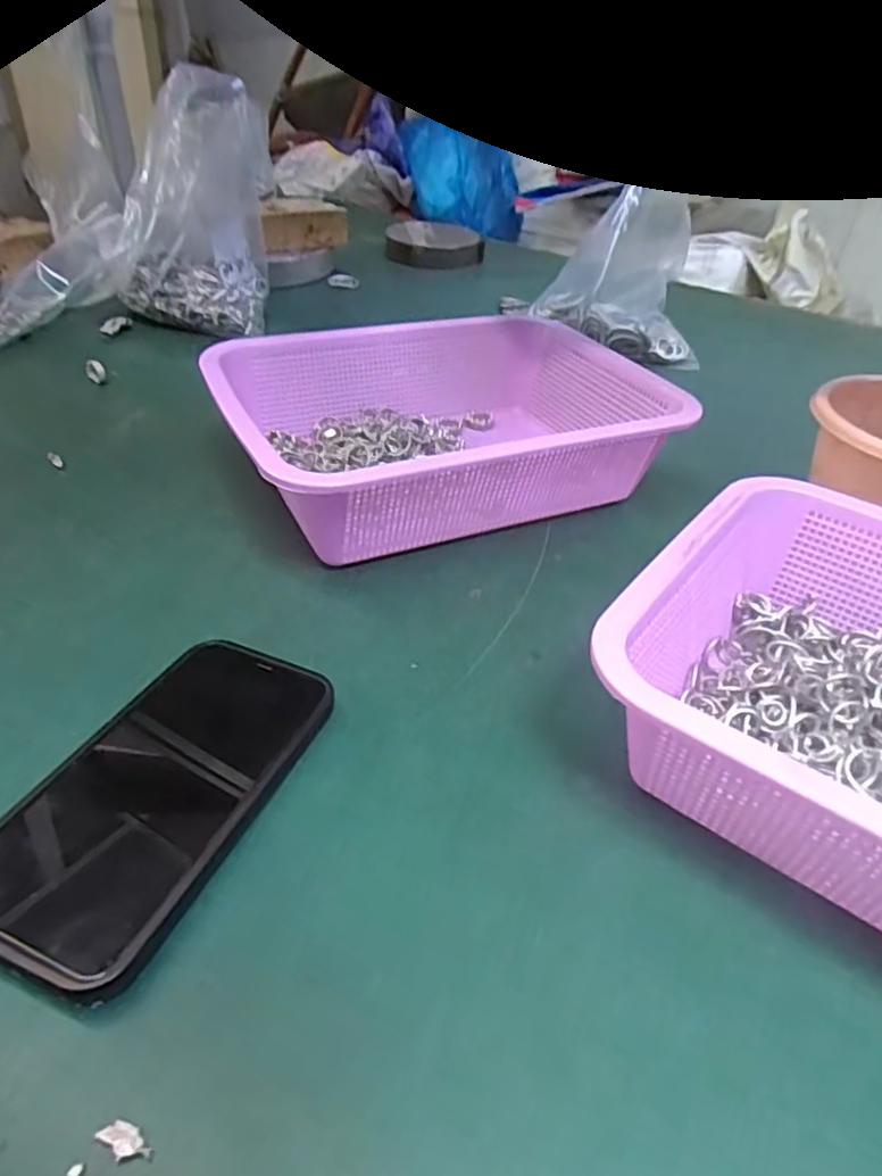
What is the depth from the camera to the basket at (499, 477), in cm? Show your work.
Edge pixels: (245, 452), (700, 408)
Real size parallel to the image plane ~ 33.2 cm
Apparent size = sqrt((700 - 245)**2 + (452 - 408)**2) = 457 px
Focal length ~ 690 px
Depth = focal length * real size / apparent size = 690 * 33.2 / 457 = 50.1 cm
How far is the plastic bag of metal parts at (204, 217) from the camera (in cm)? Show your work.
Edge pixels: (209, 68), (190, 331)
Real size parallel to the image plane ~ 26.6 cm
Apparent size = sqrt((209 - 190)**2 + (331 - 68)**2) = 264 px
Depth = focal length * real size / apparent size = 690 * 26.6 / 264 = 69.5 cm
